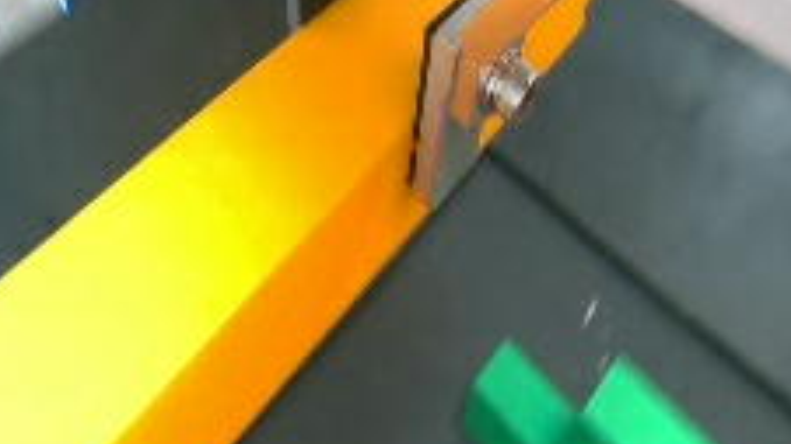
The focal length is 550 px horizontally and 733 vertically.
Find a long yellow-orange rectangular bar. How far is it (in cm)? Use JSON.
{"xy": [78, 400], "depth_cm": 10.3}
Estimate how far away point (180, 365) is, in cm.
10.7
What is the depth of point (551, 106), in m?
0.406
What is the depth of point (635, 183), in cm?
38.1
